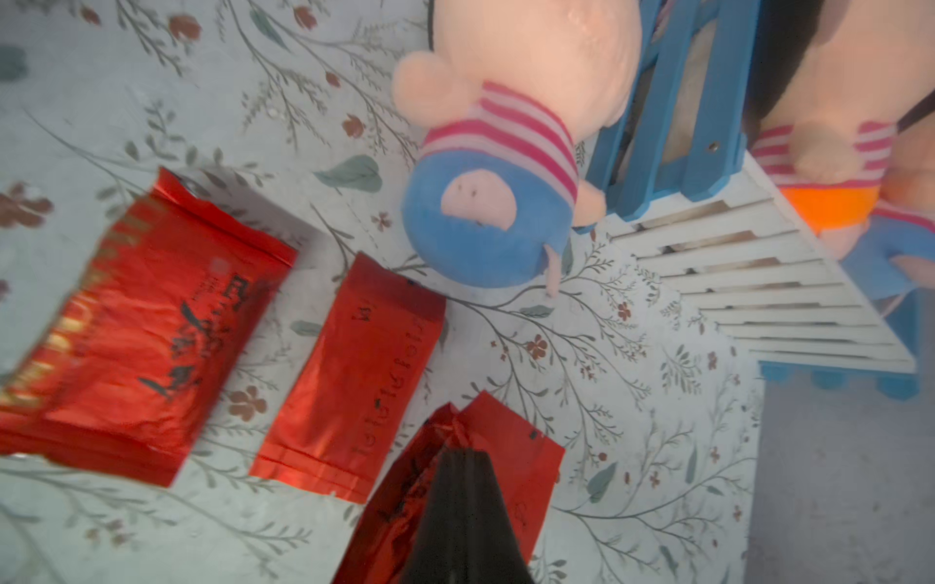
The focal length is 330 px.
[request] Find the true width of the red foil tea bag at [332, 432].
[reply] About 5.2 cm.
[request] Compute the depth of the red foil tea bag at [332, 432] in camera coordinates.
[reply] About 15.3 cm.
